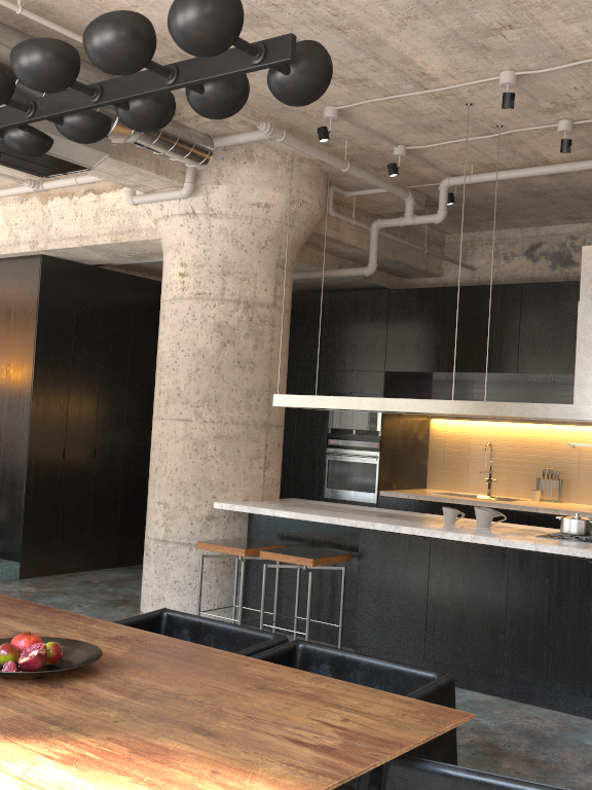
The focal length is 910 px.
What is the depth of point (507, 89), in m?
5.500
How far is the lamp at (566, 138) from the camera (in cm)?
633.4
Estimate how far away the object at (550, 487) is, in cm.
917.8
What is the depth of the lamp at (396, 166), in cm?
712.7
